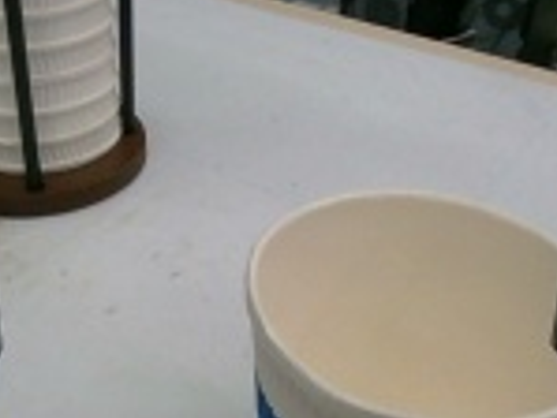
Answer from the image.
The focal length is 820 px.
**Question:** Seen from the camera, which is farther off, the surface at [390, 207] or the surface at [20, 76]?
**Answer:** The surface at [20, 76].

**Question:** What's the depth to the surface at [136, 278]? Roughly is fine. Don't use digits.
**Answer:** Twelve inches.

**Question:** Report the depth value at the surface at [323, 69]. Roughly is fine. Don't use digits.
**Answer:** Twenty inches.

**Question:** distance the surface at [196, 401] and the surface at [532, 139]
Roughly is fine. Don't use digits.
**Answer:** Ten inches.

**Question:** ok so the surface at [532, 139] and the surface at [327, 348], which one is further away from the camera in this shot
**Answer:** The surface at [532, 139].

